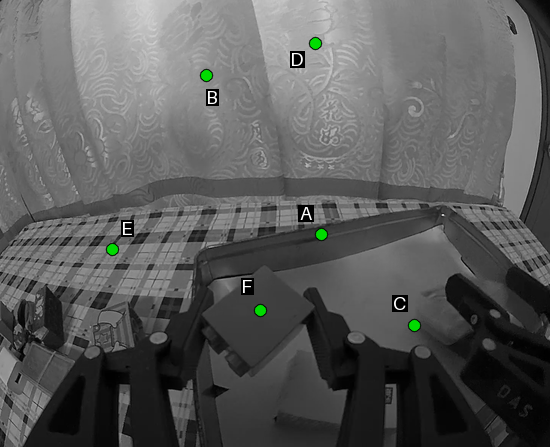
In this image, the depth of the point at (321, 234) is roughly 202 millimetres.
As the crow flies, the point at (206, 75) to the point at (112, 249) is 256 millimetres.
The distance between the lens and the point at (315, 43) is 213 millimetres.
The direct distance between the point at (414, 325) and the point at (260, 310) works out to 148 millimetres.
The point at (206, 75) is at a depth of 235 millimetres.
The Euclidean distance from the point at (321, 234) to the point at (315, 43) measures 225 millimetres.
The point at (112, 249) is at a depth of 254 millimetres.
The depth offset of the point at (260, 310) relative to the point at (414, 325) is -64 millimetres.
